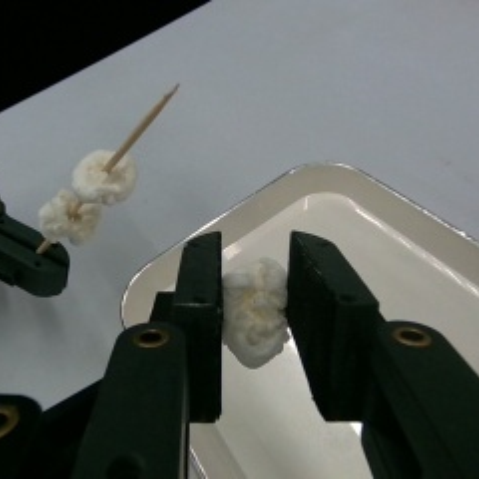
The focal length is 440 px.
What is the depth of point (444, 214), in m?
0.226
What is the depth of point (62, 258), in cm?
21.1
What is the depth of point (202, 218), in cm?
27.6
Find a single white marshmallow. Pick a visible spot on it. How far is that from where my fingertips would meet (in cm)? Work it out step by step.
Where the fingertips would meet: at (252, 264), depth ~ 11.2 cm
Single white marshmallow: at (252, 312), depth ~ 9.0 cm
Forward = object depth - fingertip depth = 9.0 - 11.2 = -2.2 cm
Right of the fingertips ~ -0.2 cm
Down from the fingertips ~ 0.9 cm
Distance = sqrt(forward**2 + right**2 + down**2) = sqrt((-2.2)**2 + (-0.2)**2 + 0.9**2) = 2.4 cm
